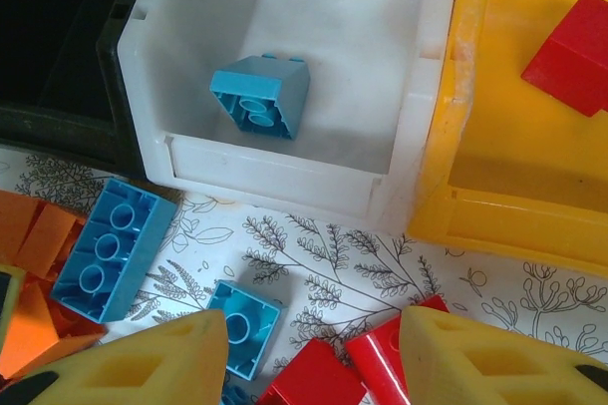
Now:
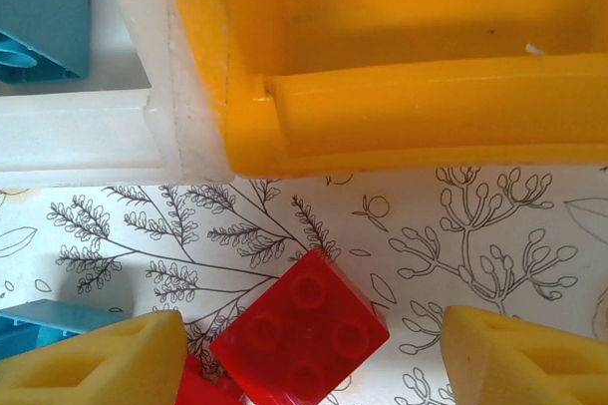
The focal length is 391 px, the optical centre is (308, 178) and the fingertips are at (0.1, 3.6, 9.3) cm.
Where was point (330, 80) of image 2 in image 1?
[488, 198]
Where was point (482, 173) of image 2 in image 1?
[557, 274]
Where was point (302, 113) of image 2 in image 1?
[465, 211]
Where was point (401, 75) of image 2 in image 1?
[532, 206]
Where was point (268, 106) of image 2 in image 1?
[451, 203]
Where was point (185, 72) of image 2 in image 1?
[415, 176]
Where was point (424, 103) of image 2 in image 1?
[541, 224]
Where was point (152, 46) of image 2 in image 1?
[404, 160]
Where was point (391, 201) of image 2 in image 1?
[488, 277]
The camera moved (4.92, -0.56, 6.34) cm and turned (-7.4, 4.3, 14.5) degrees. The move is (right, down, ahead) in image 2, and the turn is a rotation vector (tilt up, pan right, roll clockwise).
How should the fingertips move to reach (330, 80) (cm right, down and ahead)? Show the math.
Same point in image 1: (488, 198)
Lens distortion: small
Corrected for the turn = (488, 198) rotated by (7.4, -4.3, -14.5) degrees = (448, 107)
Parallax in x = 448 - 330 = 118 px
Pixels from centre = 448 - 308 = 140 px
Depth = (focal length · move right - pixels from centre · move ahead) / parallax = (391 · 4.92 - 140 · 6.34) / 118 = (1923.72 - 887.6) / 118 = 1036.12 / 118 = 8.8 cm
Right of the camera = (x - centre x) · depth / focal length = (330 - 308) · 8.8 / 391 = 0.5 cm
Down from the camera = (y - centre y) · depth / focal length = (80 - 178) · 8.8 / 391 = -2.2 cm
From the fingertips = (right, down, depth) - fingertips = (0.5, -2.2, 8.8) - (0.1, 3.6, 9.3) = (0.4, -5.8, -0.5) cm
Between the fingers? no
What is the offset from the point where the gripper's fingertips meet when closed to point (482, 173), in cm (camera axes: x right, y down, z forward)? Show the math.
Same point in image 1: (557, 274)
Lens distortion: small
Corrected for the turn = (557, 274) rotated by (7.4, -4.3, -14.5) degrees = (524, 162)
Parallax in x = 524 - 482 = 42 px
Pixels from centre = 524 - 308 = 216 px
Depth = (focal length · move right - pixels from centre · move ahead) / parallax = (391 · 4.92 - 216 · 6.34) / 42 = (1923.72 - 1369.44) / 42 = 554.28 / 42 = 13.2 cm
Right of the camera = (x - centre x) · depth / focal length = (482 - 308) · 13.2 / 391 = 5.9 cm
Down from the camera = (y - centre y) · depth / focal length = (173 - 178) · 13.2 / 391 = -0.2 cm
From the fingertips = (right, down, depth) - fingertips = (5.9, -0.2, 13.2) - (0.1, 3.6, 9.3) = (5.8, -3.8, 3.9) cm
Between the fingers? no
